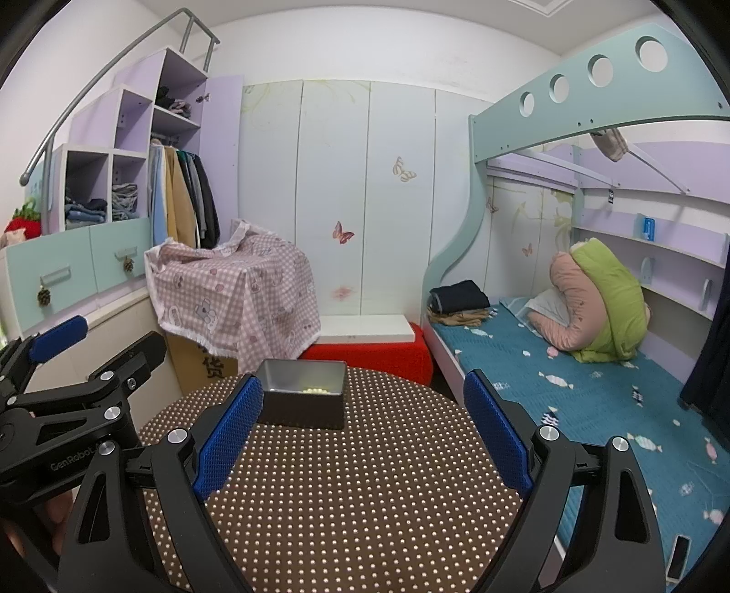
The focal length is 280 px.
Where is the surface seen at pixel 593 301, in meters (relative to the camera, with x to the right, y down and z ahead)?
(1.126, -0.007, 1.007)

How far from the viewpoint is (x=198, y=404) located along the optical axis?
16.48 inches

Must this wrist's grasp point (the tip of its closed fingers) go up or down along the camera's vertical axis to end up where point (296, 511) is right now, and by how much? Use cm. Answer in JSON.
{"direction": "down", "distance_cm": 20.1}

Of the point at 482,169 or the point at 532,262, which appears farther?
the point at 532,262

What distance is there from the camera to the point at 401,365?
1468 mm

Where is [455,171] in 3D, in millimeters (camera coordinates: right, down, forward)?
(582, -796, 1503)

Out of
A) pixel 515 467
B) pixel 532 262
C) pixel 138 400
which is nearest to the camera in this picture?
pixel 515 467

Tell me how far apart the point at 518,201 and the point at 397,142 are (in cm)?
88.0

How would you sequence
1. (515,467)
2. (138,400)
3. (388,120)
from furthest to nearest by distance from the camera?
1. (388,120)
2. (138,400)
3. (515,467)

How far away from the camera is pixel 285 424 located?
39.5cm

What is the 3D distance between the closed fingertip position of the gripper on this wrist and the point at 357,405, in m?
0.353

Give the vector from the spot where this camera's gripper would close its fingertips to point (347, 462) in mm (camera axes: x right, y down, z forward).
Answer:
(-16, 176, 205)

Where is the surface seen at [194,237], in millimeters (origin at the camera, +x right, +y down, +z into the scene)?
(-798, -317, 1182)

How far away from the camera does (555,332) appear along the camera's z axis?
3.932 feet

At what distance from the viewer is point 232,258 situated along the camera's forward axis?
1.131 m

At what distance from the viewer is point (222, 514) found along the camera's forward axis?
0.230 m

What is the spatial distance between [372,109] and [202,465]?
1.772 meters

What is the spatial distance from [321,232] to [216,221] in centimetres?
61.9

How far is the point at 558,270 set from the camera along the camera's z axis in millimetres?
1273

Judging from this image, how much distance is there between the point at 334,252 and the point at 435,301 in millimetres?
643

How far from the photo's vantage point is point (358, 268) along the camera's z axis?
1.676m

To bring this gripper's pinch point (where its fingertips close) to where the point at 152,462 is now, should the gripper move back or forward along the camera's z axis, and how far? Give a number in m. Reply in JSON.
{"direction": "back", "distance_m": 0.076}

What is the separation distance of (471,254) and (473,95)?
3.564 ft

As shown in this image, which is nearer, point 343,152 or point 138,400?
point 138,400

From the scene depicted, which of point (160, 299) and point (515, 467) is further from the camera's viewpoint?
point (160, 299)

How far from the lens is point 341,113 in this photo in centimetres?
137.5

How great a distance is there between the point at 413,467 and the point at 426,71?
77.53 inches
